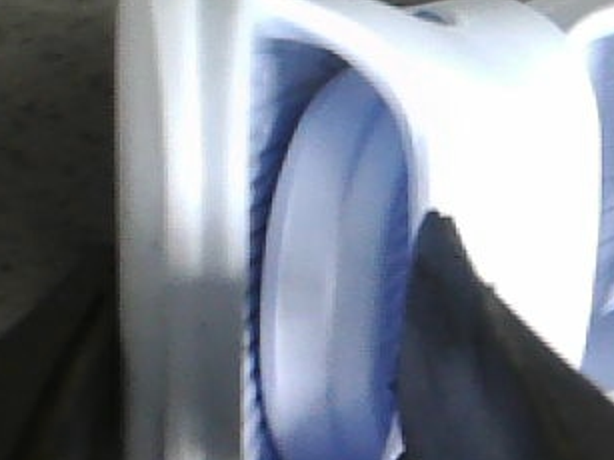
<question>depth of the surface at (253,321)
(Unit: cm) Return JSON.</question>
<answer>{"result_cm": 16.4}</answer>
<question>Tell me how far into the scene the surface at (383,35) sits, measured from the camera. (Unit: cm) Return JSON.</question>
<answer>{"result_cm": 14.2}</answer>
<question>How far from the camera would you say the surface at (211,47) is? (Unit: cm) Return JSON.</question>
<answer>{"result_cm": 12.0}</answer>
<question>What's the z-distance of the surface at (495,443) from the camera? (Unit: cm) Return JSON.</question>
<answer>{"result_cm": 9.8}</answer>
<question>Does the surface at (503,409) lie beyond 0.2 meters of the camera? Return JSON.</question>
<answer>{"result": false}</answer>
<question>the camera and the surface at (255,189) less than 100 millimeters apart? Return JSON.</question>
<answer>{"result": false}</answer>
